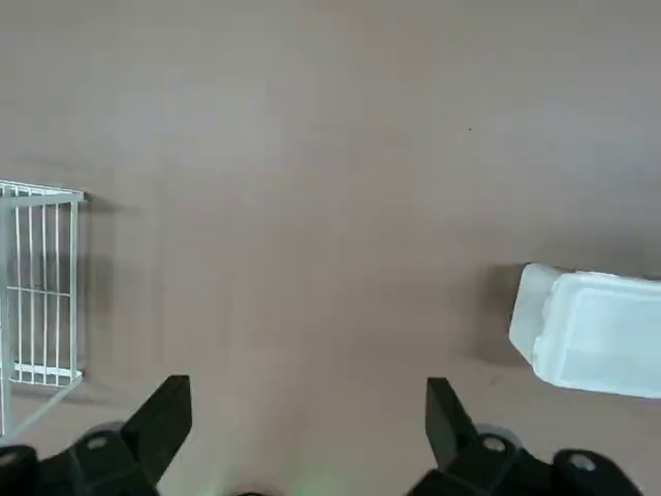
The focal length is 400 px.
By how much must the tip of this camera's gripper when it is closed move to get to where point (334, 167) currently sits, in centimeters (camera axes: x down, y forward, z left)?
(-17.7, 43.5, -1.1)

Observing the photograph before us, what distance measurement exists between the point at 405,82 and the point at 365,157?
0.390 ft

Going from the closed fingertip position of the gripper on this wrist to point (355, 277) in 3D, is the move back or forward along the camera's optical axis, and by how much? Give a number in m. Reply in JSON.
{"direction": "forward", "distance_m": 0.466}

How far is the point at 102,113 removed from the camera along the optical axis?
581mm

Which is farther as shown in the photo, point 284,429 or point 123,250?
point 284,429

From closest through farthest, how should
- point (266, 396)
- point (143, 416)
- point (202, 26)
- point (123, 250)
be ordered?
1. point (143, 416)
2. point (202, 26)
3. point (123, 250)
4. point (266, 396)

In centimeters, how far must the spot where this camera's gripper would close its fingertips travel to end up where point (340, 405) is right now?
54.7

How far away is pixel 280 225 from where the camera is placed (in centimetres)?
60.9

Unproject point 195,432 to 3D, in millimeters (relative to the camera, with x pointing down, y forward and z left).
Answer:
(304, 678, 232)

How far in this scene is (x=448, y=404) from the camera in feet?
0.38

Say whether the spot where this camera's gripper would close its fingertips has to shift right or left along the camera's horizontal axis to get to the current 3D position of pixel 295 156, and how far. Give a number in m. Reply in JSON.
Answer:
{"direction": "left", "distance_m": 0.045}

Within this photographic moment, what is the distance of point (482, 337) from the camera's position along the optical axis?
63.8 centimetres

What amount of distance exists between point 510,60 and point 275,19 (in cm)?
33.5

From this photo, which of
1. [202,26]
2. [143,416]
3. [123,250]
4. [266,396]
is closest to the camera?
[143,416]

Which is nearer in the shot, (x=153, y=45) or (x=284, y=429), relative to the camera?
(x=153, y=45)

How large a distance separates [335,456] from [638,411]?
0.51 meters

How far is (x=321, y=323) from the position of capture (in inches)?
25.09

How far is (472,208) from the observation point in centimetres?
60.0

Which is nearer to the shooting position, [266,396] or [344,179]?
[344,179]

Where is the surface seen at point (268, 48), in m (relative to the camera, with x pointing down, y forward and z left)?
(-0.290, 0.561, 0.090)

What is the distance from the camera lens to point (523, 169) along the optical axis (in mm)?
588

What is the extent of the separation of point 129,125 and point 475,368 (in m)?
0.65

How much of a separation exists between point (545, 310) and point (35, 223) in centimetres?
75.0

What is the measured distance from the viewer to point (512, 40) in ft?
1.82

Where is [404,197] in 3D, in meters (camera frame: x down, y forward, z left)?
(-0.083, 0.599, -0.108)

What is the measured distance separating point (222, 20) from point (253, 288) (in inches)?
15.32

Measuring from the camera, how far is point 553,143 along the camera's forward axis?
580 mm
